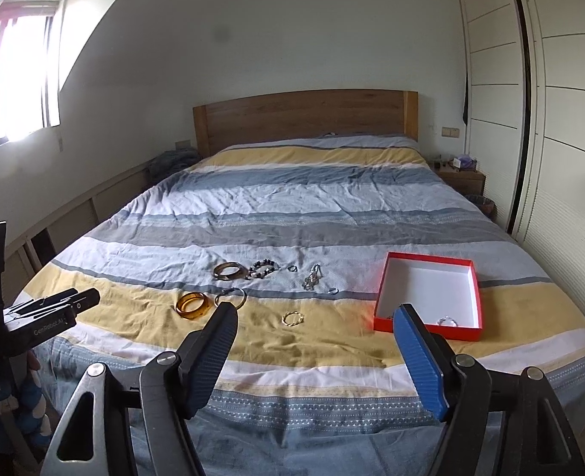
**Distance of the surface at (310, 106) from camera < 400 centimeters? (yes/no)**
yes

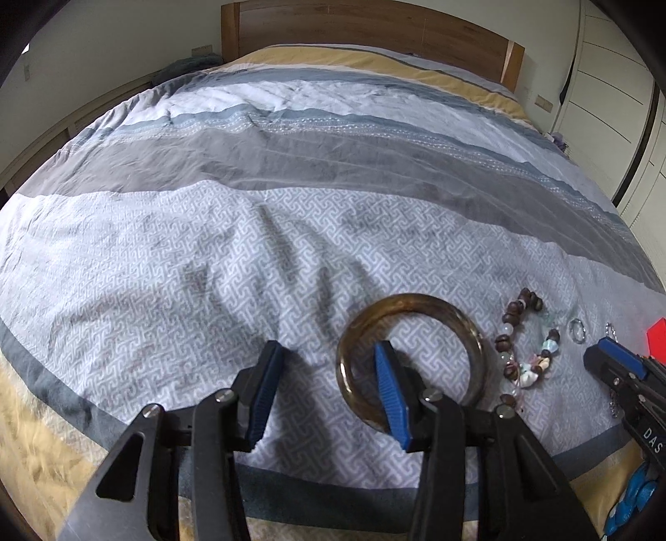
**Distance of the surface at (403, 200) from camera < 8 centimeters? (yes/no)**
no

